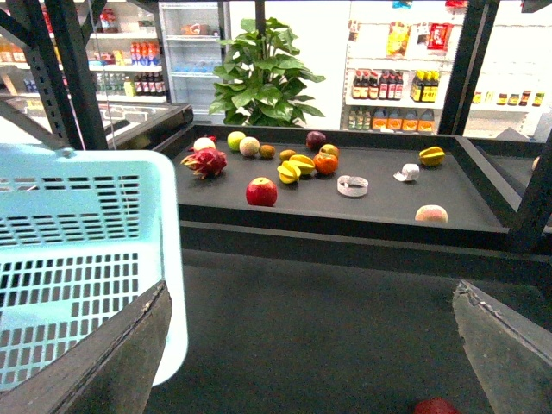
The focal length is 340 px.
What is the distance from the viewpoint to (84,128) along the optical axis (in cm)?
84.6

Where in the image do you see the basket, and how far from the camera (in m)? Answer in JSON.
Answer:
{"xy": [78, 260], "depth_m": 0.521}

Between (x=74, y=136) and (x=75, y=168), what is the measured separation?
19.68 inches

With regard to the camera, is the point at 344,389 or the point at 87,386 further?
the point at 344,389

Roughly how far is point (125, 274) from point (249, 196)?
1.744 ft

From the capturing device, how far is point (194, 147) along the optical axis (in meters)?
1.350

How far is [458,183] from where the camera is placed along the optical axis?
1118 millimetres

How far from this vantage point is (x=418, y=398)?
1.760ft

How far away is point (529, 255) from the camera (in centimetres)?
72.2

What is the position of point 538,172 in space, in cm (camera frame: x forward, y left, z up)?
(67.3, -51.9, 7.7)

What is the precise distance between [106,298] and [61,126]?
521 millimetres

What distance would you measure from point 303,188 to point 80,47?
0.702m

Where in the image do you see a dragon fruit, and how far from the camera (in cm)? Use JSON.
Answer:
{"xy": [203, 161], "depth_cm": 115.0}

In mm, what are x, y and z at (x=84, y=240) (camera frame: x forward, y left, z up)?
(528, 296, -45)

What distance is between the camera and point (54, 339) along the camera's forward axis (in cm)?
45.3

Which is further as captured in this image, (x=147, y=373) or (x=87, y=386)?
(x=147, y=373)

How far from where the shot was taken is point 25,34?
27.53 inches

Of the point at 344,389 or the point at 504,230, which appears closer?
the point at 344,389

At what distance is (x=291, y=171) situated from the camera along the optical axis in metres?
1.138

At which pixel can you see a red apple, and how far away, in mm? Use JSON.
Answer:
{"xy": [260, 191], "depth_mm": 1002}
